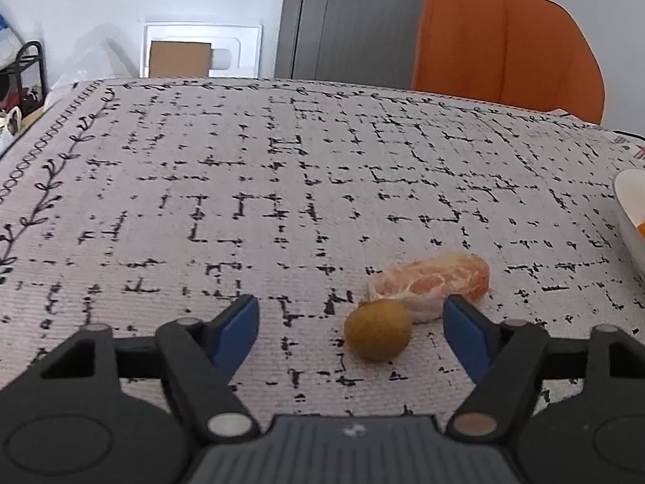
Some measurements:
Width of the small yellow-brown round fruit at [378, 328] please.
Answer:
1.1 inches
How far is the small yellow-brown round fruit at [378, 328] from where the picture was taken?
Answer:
6.3 inches
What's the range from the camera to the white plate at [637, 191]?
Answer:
11.7 inches
